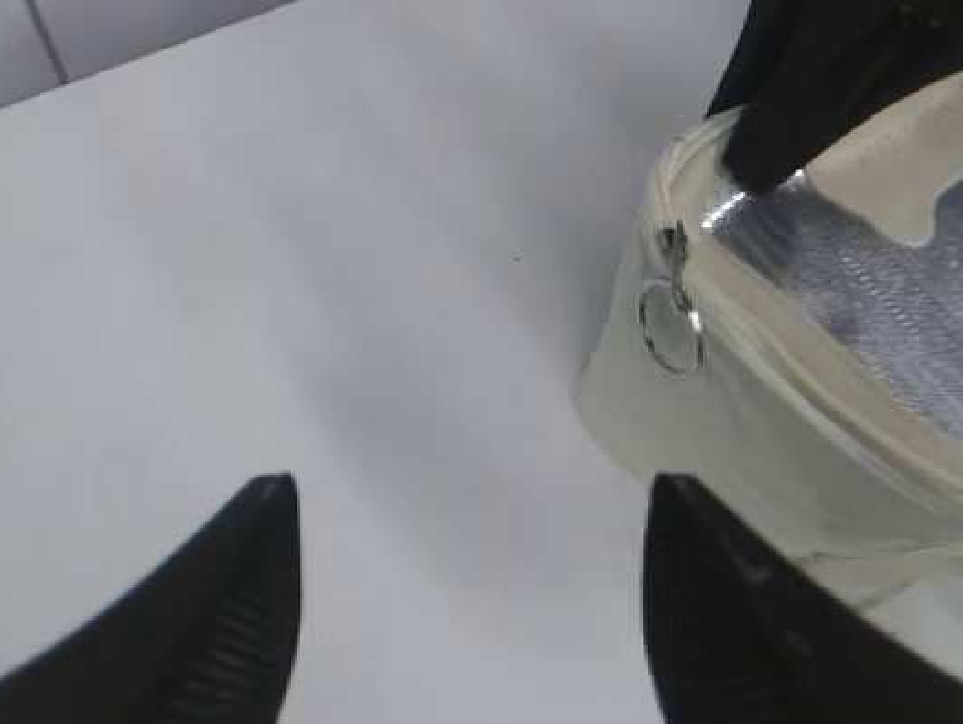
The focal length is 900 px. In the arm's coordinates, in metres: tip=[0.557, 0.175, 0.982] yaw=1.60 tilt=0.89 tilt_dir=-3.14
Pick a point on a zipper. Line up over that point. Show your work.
Zipper: at (669, 323)
Spot straight below the gripper: (441, 703)
Gap right in the picture ≈ 0.060 m
Gap up in the picture ≈ 0.087 m
Picture right, in the arm's axes = (cos(yaw), sin(yaw)) = (cos(1.60), sin(1.60)) = (-0.029, 1.000)
Picture up, in the arm's axes = (-sin(yaw), cos(yaw)) = (-1.000, -0.029)
Move = gap right × picture right + gap up × picture up = 0.060 × (-0.029, 1.000) + 0.087 × (-1.000, -0.029) = (-0.089, 0.057) m
Target = tip + move = (0.557, 0.175) + (-0.089, 0.057) = (0.468, 0.232) m
Length of the move = √((-0.089)² + 0.057²) = 0.106 m
Lined up before moving (within 0.02 m)? 0.106 ≥ 0.02, so no
